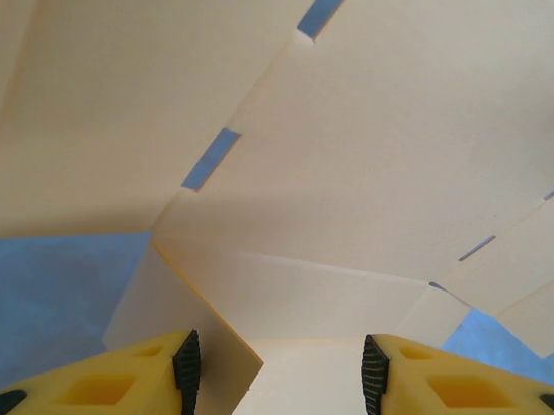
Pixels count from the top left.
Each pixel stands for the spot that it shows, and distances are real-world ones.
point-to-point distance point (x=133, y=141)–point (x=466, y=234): 14.2 cm
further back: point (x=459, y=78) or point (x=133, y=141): Point (x=459, y=78)
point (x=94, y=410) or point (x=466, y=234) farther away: Point (x=466, y=234)
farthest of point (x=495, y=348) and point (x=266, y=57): Point (x=495, y=348)
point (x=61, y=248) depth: 14.0 cm
